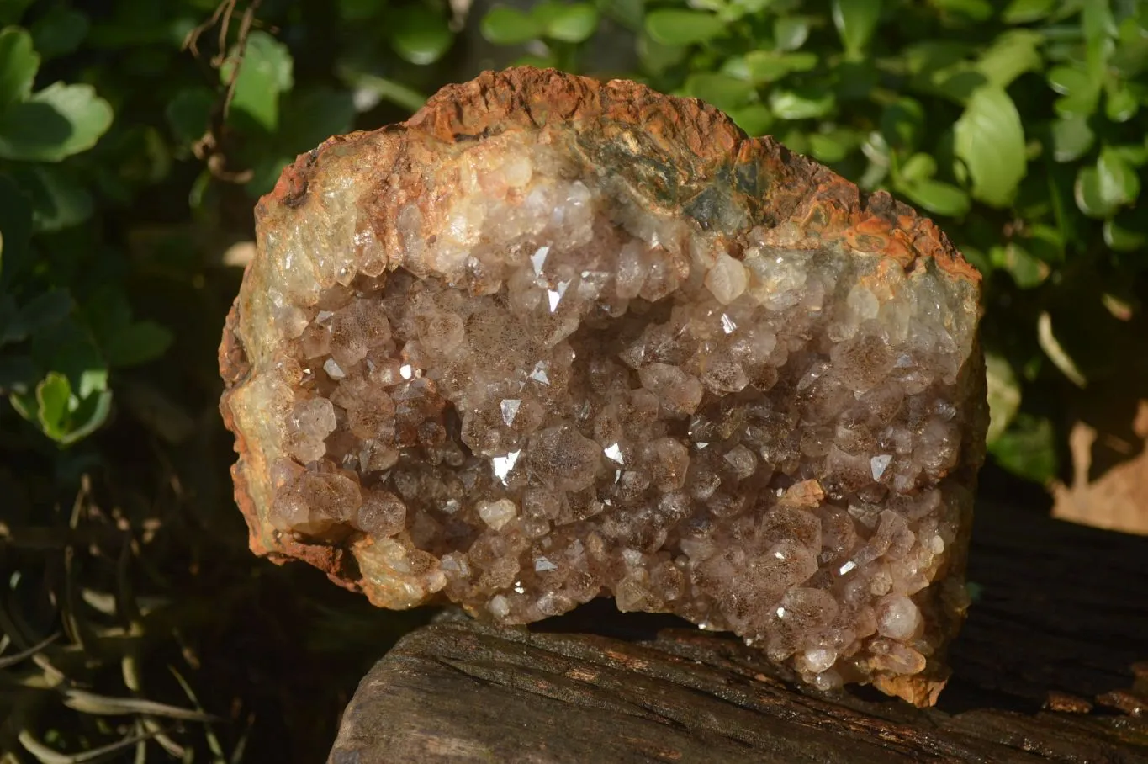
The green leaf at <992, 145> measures two centimetres across.
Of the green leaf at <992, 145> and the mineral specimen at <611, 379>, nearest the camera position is the mineral specimen.
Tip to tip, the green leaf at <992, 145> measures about three centimetres.
